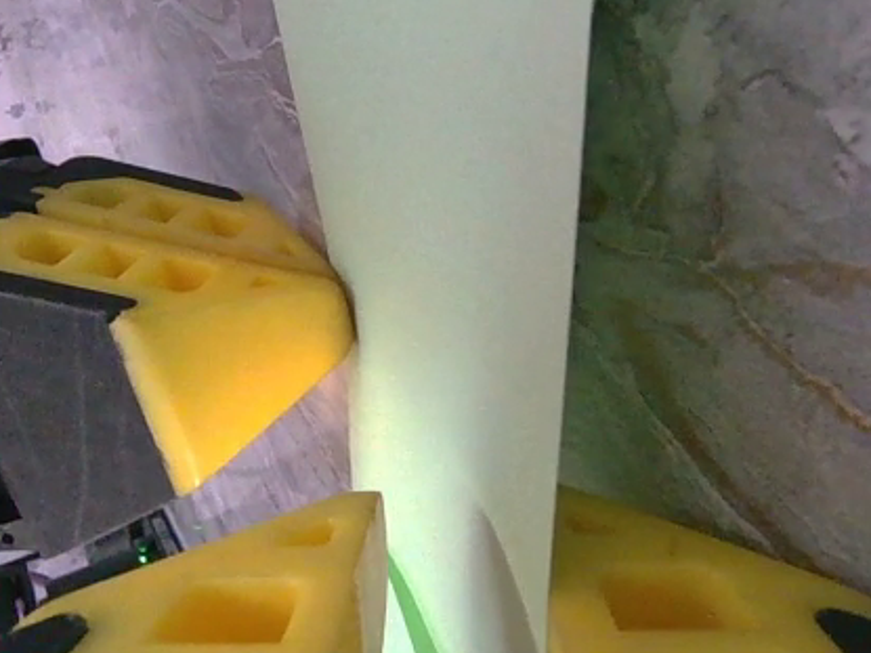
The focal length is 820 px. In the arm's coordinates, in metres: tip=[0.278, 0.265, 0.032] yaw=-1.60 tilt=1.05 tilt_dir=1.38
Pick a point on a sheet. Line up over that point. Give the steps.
Sheet: at (460, 173)
Spot straight below the gripper: (486, 511)
Offset right in the image: about -0.008 m
Offset up in the image: about 0.039 m
Image right, in the arm's axes = (cos(yaw), sin(yaw)) = (cos(-1.60), sin(-1.60)) = (-0.029, -1.000)
Image up, in the arm's axes = (-sin(yaw), cos(yaw)) = (1.000, -0.029)
Move = offset right * image right + offset up * image up = -0.008 * (-0.029, -1.000) + 0.039 * (1.000, -0.029) = (0.039, 0.007) m
Goal = tip + move = (0.278, 0.265) + (0.039, 0.007) = (0.317, 0.272) m
Length of the move = sqrt(0.039^2 + 0.007^2) = 0.040 m
Already lined up (within 0.02 m)? 0.040 >= 0.02, so no
